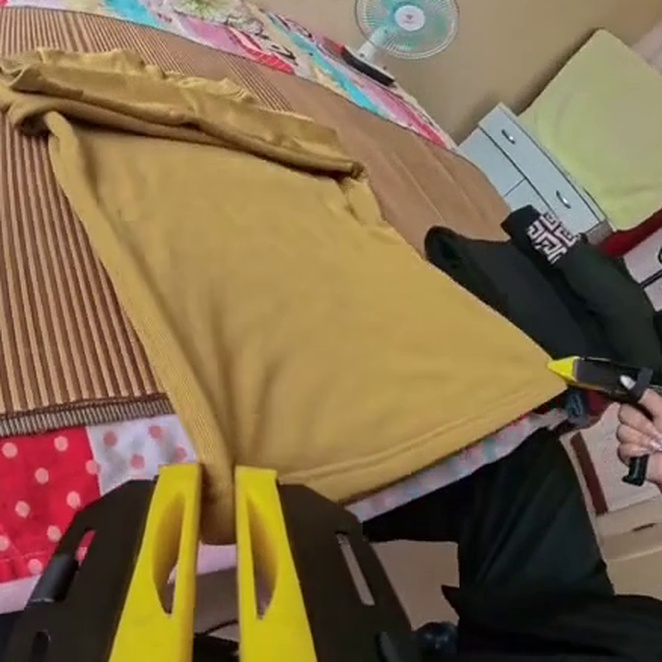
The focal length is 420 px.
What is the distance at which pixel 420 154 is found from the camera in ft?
4.59

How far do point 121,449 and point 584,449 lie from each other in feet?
11.55

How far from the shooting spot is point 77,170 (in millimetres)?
365

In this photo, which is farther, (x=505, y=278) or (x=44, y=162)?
(x=505, y=278)

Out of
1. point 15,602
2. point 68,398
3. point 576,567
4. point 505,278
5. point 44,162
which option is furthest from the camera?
point 505,278

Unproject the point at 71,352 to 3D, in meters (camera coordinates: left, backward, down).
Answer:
(0.186, -0.276, 0.006)

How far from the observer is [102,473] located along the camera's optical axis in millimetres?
246

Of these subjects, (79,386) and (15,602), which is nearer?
(15,602)

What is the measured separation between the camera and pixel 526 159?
2.75m

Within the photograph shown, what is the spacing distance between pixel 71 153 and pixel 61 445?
0.30m

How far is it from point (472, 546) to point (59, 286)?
0.74 metres

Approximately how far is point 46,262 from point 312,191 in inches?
14.83

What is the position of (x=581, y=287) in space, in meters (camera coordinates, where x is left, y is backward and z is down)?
(-0.528, -0.863, -0.124)

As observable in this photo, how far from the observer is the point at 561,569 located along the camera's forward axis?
592 millimetres

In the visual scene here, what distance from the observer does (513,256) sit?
3.105 feet

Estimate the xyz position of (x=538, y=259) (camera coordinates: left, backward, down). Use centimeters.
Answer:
(-45.5, -92.3, -18.0)

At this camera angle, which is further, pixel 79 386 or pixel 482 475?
pixel 482 475

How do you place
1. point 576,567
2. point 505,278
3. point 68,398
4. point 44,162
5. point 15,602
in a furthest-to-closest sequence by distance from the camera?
point 505,278, point 576,567, point 44,162, point 68,398, point 15,602

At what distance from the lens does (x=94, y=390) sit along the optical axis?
0.884ft

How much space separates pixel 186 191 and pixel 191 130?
13.0 cm

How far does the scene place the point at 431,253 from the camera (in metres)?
0.81

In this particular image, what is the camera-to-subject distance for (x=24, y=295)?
0.28 meters

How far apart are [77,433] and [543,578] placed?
70.1 cm
